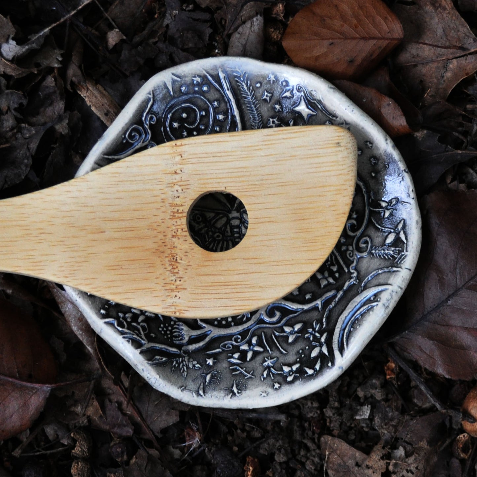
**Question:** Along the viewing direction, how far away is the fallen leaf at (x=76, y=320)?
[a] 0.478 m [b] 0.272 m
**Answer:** b

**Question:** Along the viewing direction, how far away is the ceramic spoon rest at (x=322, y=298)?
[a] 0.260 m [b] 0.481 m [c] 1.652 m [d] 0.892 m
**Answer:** a

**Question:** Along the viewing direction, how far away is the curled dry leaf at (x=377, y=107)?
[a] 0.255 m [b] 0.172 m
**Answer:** a

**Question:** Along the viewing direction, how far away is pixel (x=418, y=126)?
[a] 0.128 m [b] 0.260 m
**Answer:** b

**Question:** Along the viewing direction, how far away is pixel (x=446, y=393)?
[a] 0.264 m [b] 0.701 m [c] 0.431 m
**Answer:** a

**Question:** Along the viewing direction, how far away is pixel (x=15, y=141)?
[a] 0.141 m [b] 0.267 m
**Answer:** b

